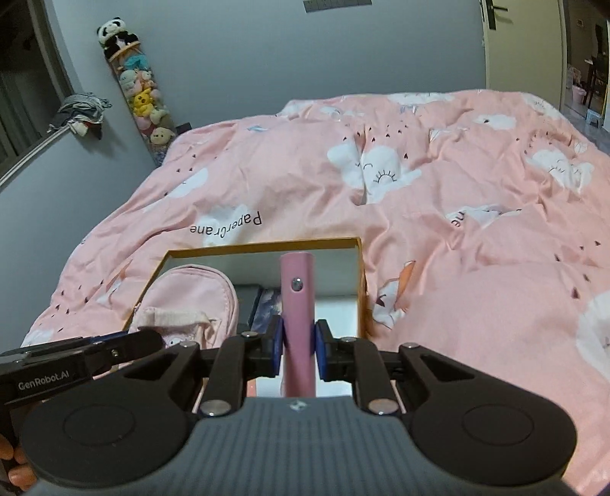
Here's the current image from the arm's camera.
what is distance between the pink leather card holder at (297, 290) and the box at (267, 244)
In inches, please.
9.9
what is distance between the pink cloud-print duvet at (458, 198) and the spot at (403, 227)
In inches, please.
6.1
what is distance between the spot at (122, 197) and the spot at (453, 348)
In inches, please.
82.0
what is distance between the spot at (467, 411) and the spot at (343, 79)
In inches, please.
77.9
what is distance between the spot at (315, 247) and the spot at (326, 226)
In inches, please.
4.0
